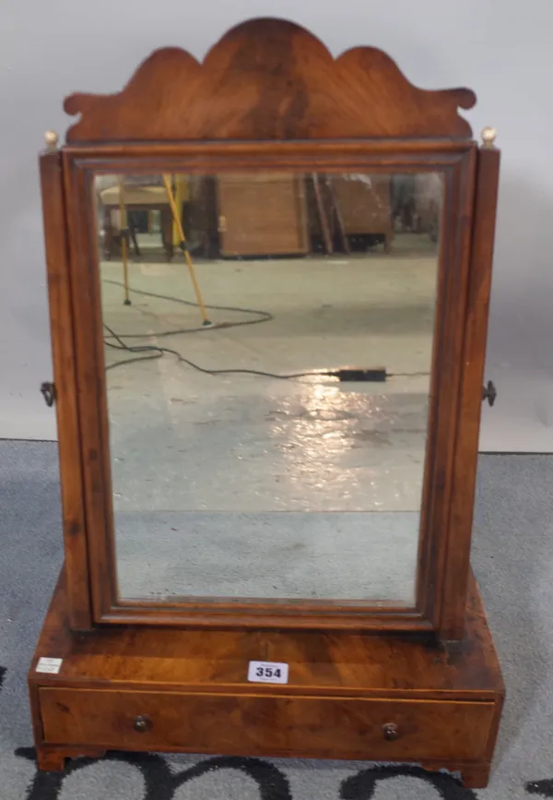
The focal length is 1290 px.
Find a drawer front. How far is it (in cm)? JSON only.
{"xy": [268, 724], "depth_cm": 115.5}
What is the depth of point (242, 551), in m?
1.229
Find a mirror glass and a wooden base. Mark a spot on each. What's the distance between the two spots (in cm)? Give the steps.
Mirror glass: at (268, 382), depth ~ 117.3 cm
Wooden base: at (268, 717), depth ~ 115.1 cm
Gap in the image plane ~ 29.9 cm
Depth gap = 117.3 - 115.1 = 2.2 cm
Straight-line distance = sqrt(gap in the image plane**2 + depth gap**2) = sqrt(29.9**2 + 2.2**2) = 30.0 cm
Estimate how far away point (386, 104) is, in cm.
102.7
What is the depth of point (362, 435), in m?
1.199
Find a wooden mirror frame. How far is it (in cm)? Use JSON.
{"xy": [299, 135], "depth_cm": 103.4}
